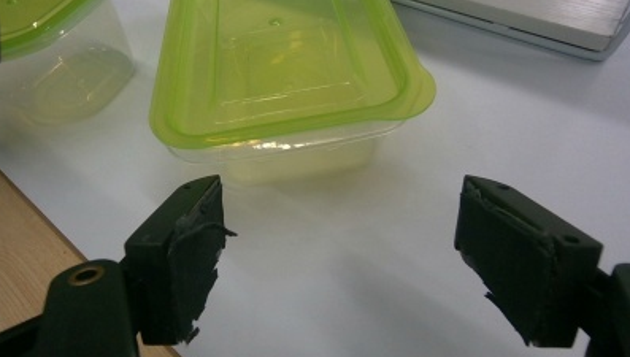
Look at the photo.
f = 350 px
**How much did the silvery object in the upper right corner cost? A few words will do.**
Can't tell from the photo.

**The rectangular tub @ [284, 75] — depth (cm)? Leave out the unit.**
21.0

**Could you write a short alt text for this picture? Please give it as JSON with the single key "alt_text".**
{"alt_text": "Two dark gripper fingers with ragged edges reach over a white surface toward clear plastic containers with green lids."}

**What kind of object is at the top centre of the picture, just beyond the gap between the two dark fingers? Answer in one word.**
Container

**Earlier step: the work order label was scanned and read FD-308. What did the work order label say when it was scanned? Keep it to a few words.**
It read FD-308.

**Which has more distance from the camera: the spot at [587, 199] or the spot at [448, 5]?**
spot at [448, 5]

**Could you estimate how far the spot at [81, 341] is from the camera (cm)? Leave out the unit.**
5.0

